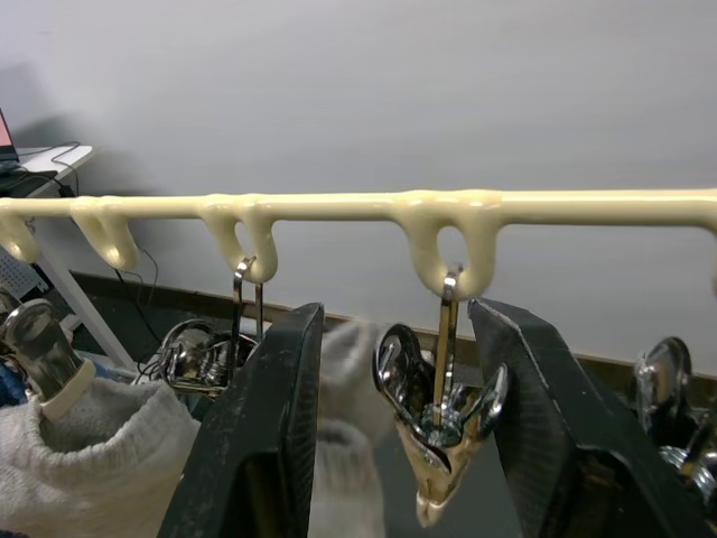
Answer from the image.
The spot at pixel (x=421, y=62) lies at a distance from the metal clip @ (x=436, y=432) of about 0.710 m.
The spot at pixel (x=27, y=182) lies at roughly 0.860 m from the camera.
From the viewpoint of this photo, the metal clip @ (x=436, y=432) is 0.091 m away.
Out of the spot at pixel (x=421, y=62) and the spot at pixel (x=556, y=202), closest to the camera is the spot at pixel (x=556, y=202).
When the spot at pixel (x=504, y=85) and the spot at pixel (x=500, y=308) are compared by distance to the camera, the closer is the spot at pixel (x=500, y=308).
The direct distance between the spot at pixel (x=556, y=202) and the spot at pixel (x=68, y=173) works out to 1.035 m.
